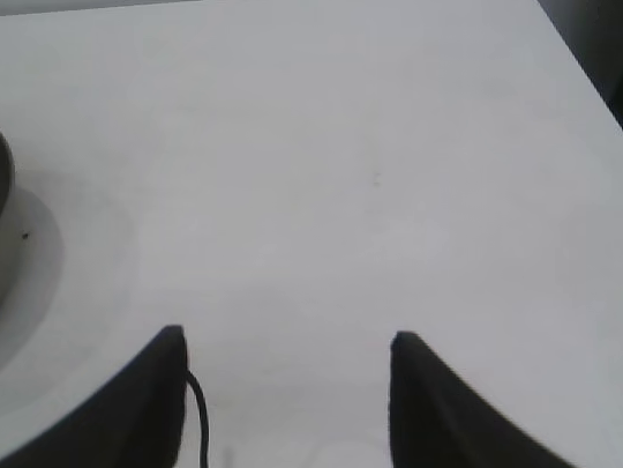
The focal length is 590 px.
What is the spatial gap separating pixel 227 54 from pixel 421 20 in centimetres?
21.0

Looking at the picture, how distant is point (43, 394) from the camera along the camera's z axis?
1.250 feet

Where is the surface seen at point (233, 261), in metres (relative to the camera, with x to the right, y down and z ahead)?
(-0.058, 0.021, 0.441)

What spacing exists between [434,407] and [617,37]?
834 millimetres

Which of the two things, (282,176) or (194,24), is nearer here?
(282,176)

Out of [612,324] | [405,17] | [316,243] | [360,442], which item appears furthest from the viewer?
[405,17]

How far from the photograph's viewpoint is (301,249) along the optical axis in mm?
445

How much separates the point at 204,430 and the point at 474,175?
0.29 m

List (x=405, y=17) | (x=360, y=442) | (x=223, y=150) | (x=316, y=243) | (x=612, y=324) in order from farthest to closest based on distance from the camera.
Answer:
1. (x=405, y=17)
2. (x=223, y=150)
3. (x=316, y=243)
4. (x=612, y=324)
5. (x=360, y=442)

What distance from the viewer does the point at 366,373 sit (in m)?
0.38

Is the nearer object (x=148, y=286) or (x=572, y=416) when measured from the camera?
(x=572, y=416)

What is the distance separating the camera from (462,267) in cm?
42.8

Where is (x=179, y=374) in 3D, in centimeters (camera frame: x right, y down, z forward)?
(-2.4, 2.6, 10.9)

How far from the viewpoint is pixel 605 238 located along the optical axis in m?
0.44

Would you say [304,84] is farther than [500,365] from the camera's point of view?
Yes

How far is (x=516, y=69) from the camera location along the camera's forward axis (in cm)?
57.0

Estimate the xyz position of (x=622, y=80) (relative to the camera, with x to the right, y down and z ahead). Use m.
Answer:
(0.418, -0.207, 0.811)

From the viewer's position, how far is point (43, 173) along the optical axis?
0.51 m

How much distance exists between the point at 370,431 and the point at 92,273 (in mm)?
232

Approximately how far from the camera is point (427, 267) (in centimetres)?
42.9

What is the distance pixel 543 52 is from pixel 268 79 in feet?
0.89

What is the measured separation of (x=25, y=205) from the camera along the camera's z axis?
1.602 ft

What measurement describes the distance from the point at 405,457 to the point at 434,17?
0.60 meters
